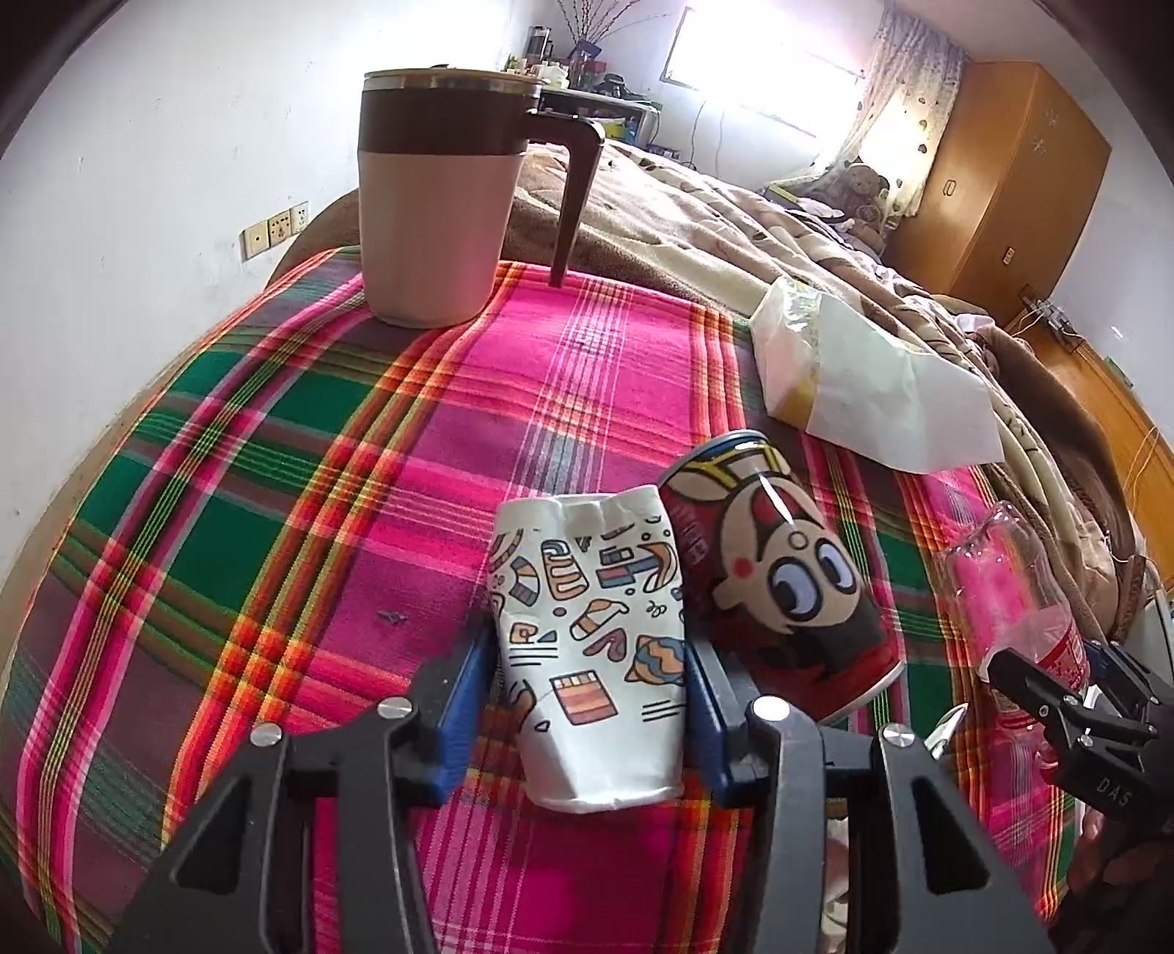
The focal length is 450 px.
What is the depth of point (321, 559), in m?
0.125
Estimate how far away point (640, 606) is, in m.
0.108
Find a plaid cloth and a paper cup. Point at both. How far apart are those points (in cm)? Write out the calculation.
Plaid cloth: at (283, 538), depth ≈ 12.5 cm
Paper cup: at (585, 571), depth ≈ 11.3 cm
Difference in the image plane ≈ 9.8 cm
Depth difference = 12.5 - 11.3 = 1.2 cm
Distance = √(difference in the image plane² + depth difference²) = √(9.8² + 1.2²) = 9.9 cm
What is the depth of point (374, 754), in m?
0.062
